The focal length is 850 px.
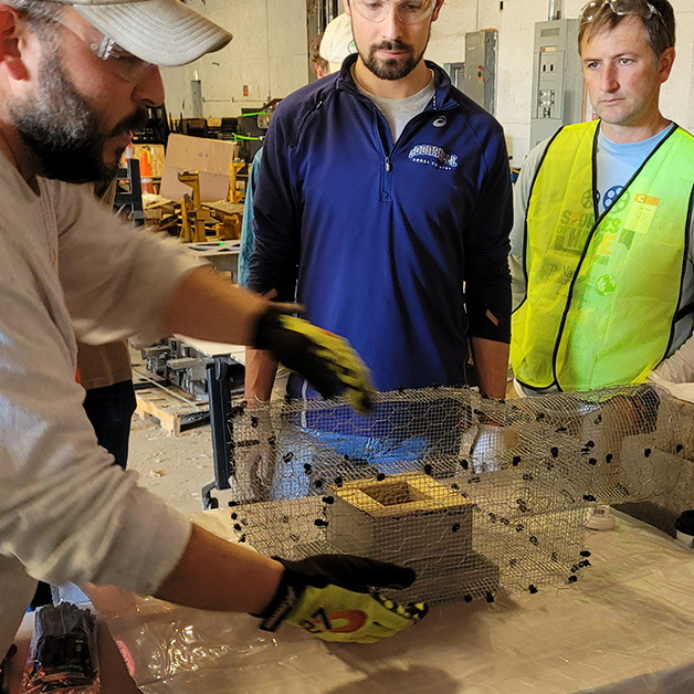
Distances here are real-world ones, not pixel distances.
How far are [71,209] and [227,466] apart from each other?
2.02 meters

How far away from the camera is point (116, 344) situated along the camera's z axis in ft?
6.52

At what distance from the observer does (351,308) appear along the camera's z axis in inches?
68.1

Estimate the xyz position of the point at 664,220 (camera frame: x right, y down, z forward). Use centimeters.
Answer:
(67, -27, 178)

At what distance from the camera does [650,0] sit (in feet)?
5.95

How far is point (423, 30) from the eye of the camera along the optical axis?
1703 millimetres

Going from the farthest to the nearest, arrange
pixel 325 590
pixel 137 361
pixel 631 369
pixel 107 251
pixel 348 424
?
pixel 137 361, pixel 631 369, pixel 348 424, pixel 107 251, pixel 325 590

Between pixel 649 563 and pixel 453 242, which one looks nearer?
pixel 649 563

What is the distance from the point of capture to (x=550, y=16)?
19.8 ft

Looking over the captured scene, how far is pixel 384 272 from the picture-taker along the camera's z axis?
1697 millimetres

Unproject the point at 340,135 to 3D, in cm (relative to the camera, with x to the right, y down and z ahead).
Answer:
(-1, -43, 172)

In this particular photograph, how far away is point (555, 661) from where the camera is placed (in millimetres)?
1056

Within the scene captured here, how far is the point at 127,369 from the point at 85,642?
3.02 ft

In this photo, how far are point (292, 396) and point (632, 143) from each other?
0.95 meters

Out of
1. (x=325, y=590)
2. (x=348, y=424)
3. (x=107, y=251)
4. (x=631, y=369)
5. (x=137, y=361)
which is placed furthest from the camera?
(x=137, y=361)

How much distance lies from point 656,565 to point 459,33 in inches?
264

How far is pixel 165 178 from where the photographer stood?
4917mm

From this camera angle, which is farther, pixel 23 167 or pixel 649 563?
pixel 649 563

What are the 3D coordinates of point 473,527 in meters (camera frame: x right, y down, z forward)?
(0.19, 0.27, 1.25)

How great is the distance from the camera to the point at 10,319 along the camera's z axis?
2.72ft

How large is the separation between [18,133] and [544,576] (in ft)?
2.99

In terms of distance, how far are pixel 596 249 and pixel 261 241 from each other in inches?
29.1

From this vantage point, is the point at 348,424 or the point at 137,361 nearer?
the point at 348,424
